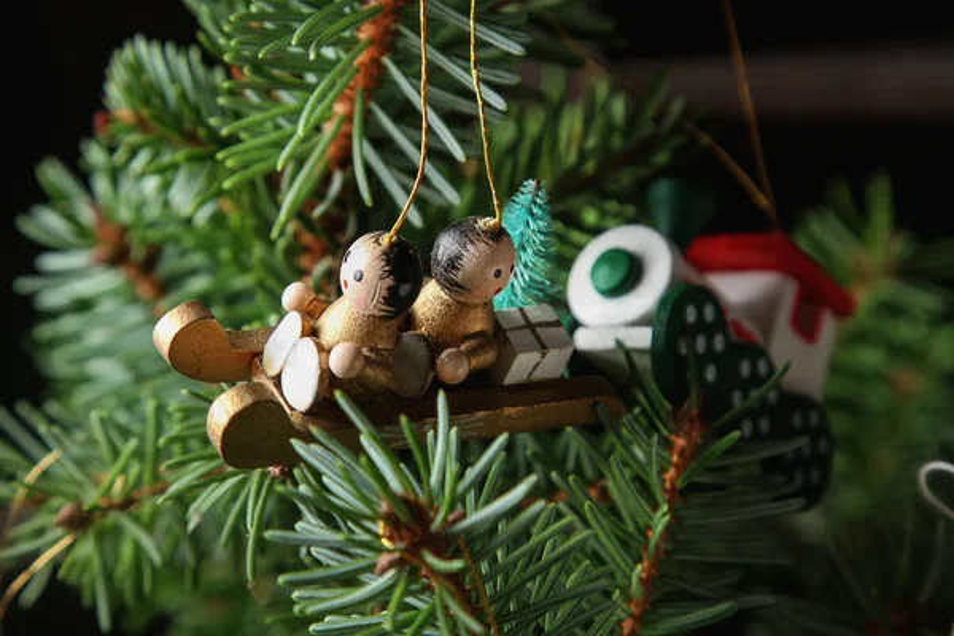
**I'd like the distance from the camera to the wooden christmas ornament at x=473, y=415.
(1) 0.10m
(2) 0.20m
(3) 0.41m**
2

**Would you say the figurine with black hair at x=353, y=329 lies more than 0.3m from where the camera is?
(1) Yes
(2) No**
2

**Distance between the red and white house ornament at x=738, y=283 and the wooden christmas ornament at x=473, y=415 please
(1) 0.04m
(2) 0.14m
(3) 0.02m
(4) 0.07m**
4

